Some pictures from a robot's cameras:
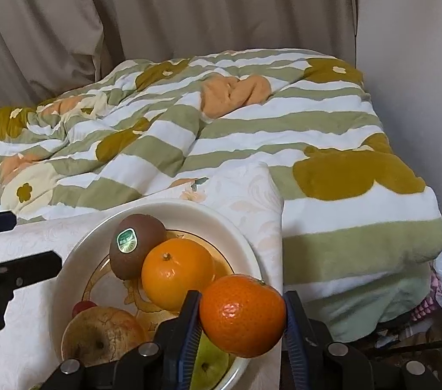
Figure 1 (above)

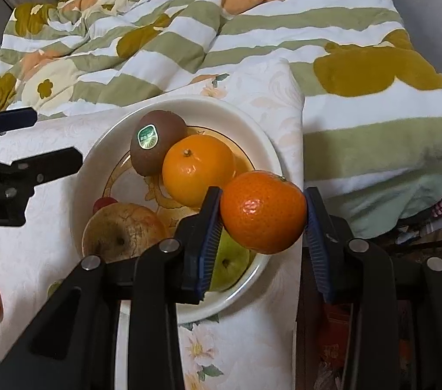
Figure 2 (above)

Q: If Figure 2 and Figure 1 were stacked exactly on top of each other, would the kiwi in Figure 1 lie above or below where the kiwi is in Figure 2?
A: Below.
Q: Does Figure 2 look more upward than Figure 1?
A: No.
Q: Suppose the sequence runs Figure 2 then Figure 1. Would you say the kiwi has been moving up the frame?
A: No.
